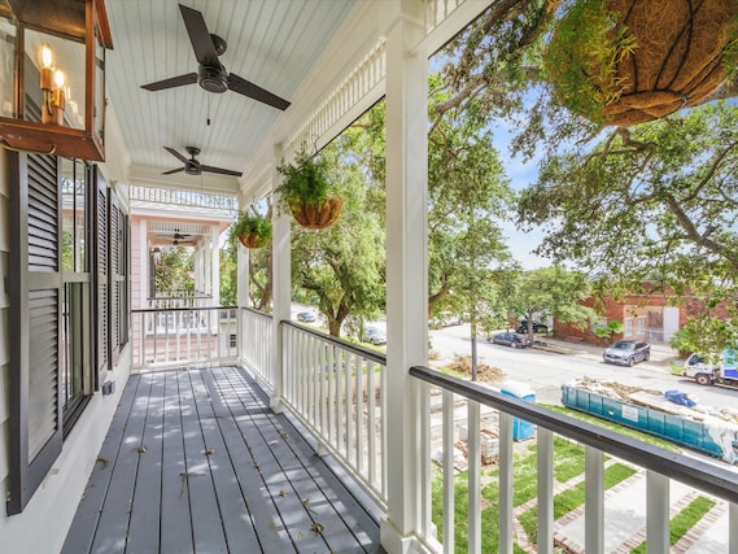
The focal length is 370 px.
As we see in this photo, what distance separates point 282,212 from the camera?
3147 millimetres

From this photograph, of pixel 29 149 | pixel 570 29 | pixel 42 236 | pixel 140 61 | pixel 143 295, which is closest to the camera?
pixel 570 29

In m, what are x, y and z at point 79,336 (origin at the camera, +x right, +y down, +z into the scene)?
(-1.75, 0.36, 2.13)

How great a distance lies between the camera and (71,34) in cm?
105

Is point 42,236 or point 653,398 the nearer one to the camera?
point 653,398

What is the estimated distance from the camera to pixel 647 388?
1.06 meters

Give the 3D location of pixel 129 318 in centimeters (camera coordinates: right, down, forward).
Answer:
(-300, 52, 443)

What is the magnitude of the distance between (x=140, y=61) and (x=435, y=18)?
214 centimetres

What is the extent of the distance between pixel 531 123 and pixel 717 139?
0.65 m

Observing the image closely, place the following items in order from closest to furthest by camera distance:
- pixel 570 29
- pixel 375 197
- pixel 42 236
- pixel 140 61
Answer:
pixel 570 29 → pixel 42 236 → pixel 140 61 → pixel 375 197

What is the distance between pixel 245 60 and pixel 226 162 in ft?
7.93

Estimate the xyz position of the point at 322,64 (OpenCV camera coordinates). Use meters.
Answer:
(-0.34, -1.49, 2.56)

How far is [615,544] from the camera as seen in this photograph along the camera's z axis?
123cm

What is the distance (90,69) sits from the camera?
40.3 inches

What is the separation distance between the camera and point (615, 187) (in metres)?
1.23

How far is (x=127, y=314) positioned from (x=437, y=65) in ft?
14.0

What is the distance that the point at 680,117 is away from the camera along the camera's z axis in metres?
1.10

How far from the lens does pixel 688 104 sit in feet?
2.88

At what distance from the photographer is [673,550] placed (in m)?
1.05

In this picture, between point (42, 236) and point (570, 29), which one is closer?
point (570, 29)

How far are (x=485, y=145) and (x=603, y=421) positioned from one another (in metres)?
1.52

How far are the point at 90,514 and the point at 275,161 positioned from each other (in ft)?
10.4

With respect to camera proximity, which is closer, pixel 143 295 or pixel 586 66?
pixel 586 66
